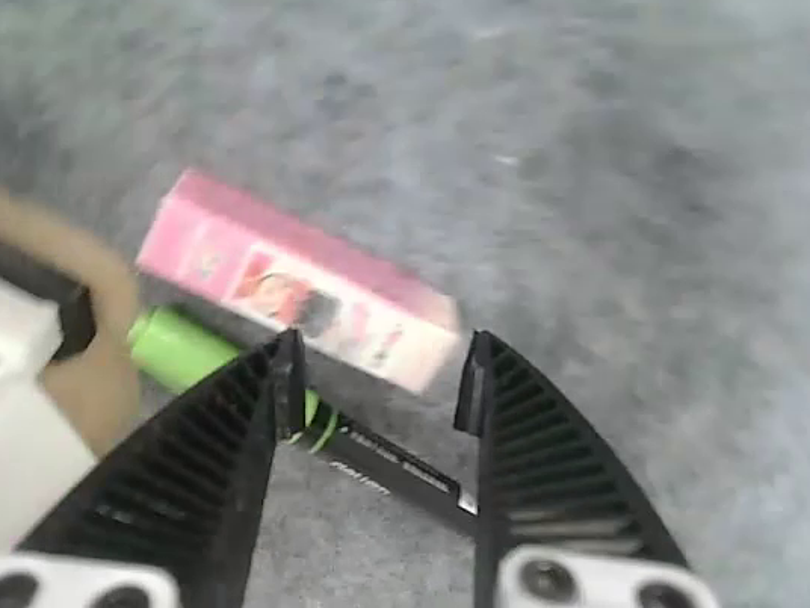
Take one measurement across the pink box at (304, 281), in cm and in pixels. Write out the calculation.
Real span ≈ 2.0 cm
Endpoints: (284, 326), (327, 234)
Span in the image = √((327 − 284)² + (326 − 234)²) = 102 px
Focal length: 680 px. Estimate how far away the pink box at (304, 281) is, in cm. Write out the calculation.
Distance from the camera = focal length × real span ÷ span in the image = 680 × 2.0 ÷ 102 = 13.3 cm
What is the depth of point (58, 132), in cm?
12.8
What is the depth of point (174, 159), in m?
0.130
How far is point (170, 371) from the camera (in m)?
0.148
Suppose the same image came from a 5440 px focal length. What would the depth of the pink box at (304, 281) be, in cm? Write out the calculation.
Distance from the camera = focal length × real span ÷ span in the image = 5440 × 2.0 ÷ 102 = 106.7 cm
